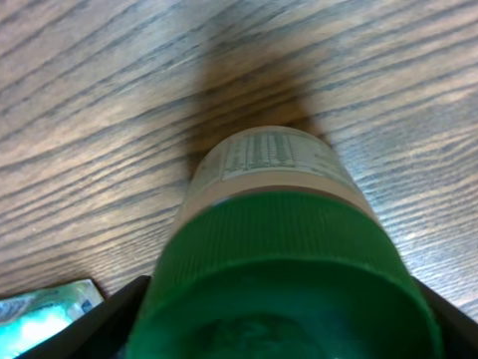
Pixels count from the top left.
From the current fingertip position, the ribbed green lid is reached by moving 0.004 metres right, 0.030 metres up and 0.027 metres back.
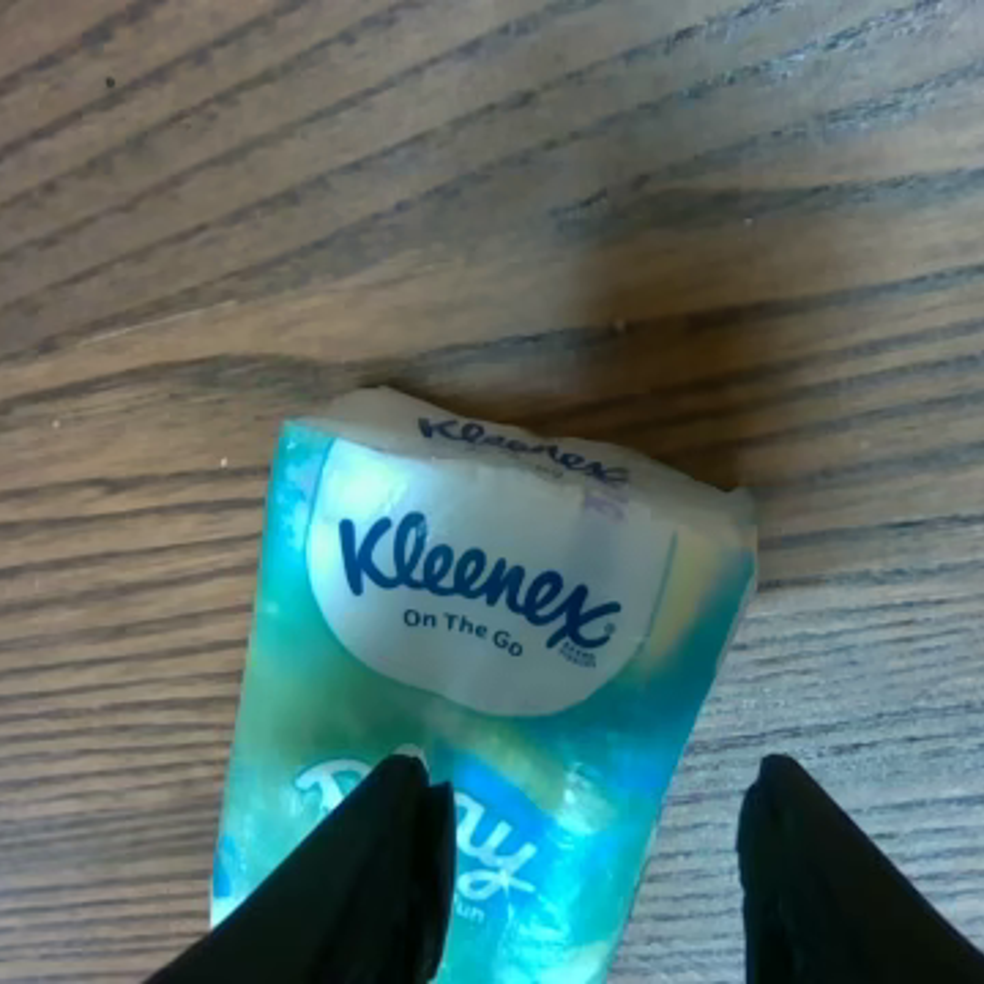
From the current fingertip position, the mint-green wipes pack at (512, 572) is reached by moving 0.005 metres left, 0.024 metres up and 0.010 metres forward.
